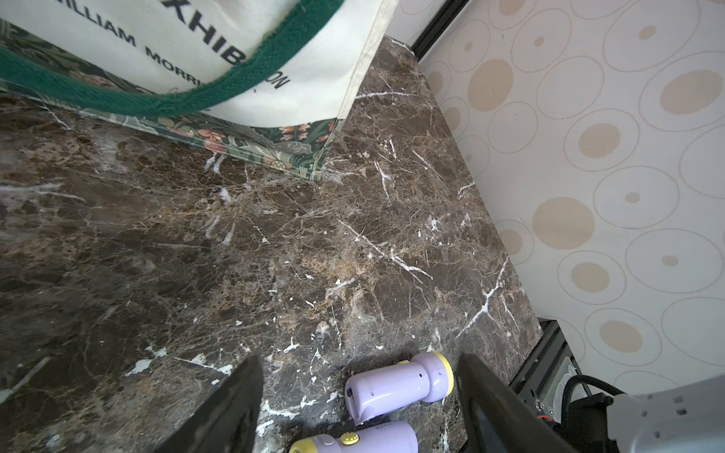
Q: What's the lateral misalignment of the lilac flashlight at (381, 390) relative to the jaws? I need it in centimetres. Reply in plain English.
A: The left/right gap between the gripper fingers and the lilac flashlight at (381, 390) measures 2.1 centimeters right.
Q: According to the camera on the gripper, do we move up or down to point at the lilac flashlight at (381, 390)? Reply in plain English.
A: Going by the hand-eye camera, the hand must shift toward the lilac flashlight at (381, 390) down.
